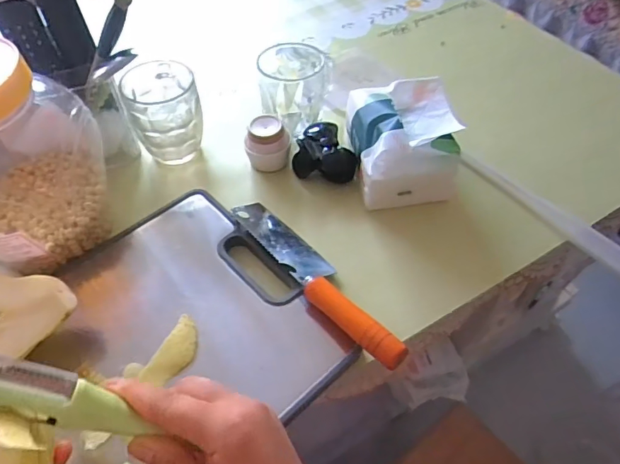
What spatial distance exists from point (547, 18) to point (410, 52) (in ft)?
1.798

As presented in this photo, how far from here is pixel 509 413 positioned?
3.479ft

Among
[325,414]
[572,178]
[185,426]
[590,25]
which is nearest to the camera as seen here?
[185,426]

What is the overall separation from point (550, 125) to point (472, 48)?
0.180 meters

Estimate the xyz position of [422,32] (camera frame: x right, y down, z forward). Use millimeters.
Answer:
(169, -299, 713)

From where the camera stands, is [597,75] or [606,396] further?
[606,396]

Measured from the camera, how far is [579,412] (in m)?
0.906

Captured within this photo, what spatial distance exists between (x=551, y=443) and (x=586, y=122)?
0.735 m

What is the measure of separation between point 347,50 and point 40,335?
0.538m

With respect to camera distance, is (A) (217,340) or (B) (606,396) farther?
(B) (606,396)

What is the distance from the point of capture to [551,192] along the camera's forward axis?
0.513 metres

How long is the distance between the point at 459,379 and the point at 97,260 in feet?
1.764

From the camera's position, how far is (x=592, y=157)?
52.9 cm

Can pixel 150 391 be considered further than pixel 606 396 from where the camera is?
No

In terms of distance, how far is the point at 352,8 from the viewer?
76.4 cm

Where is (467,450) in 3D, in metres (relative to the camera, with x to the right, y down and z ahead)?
(0.199, 0.275, 0.598)

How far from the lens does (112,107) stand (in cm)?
51.9

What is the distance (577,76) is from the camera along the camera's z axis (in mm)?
622

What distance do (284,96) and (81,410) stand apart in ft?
1.385

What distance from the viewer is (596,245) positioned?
45.9 cm

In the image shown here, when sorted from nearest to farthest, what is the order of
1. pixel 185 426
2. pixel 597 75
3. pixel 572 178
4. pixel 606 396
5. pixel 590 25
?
pixel 185 426, pixel 572 178, pixel 597 75, pixel 606 396, pixel 590 25

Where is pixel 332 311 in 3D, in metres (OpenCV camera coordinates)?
(0.018, 0.064, 0.384)

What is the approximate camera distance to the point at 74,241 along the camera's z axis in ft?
1.411
